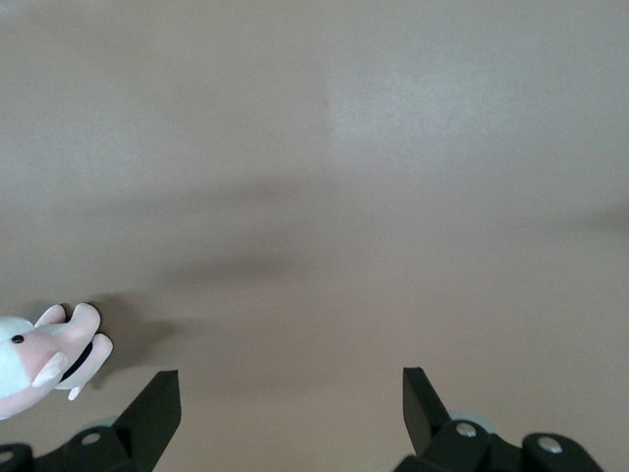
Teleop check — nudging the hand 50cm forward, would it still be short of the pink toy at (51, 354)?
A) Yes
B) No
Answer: B) No
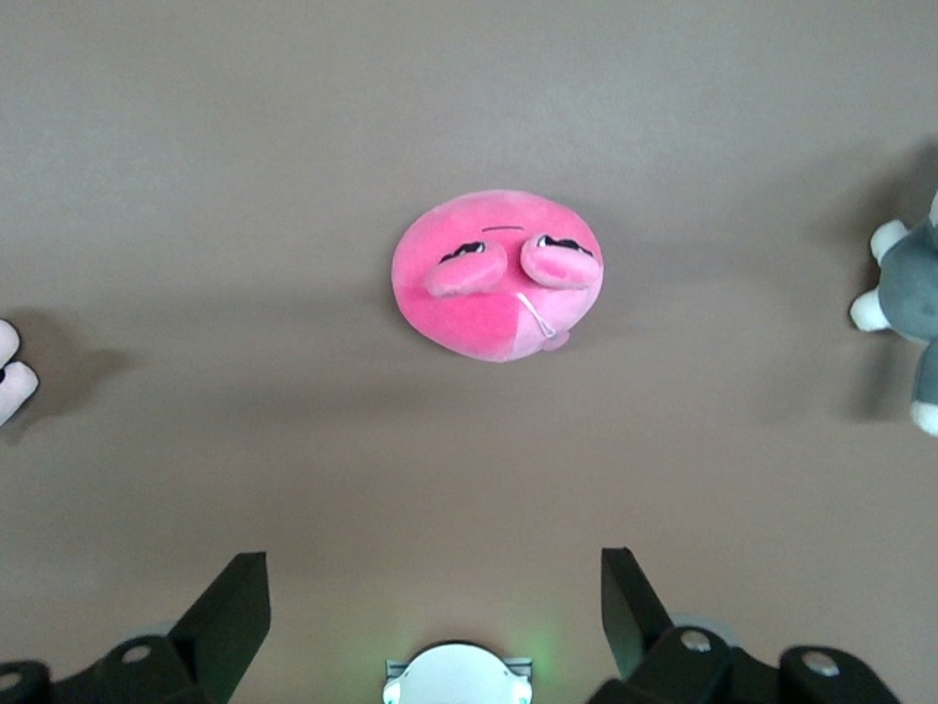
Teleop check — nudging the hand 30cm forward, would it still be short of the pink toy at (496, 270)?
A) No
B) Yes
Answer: A) No
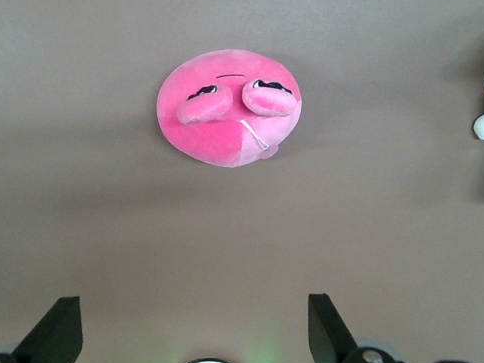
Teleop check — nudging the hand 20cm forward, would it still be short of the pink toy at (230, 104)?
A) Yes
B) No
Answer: A) Yes
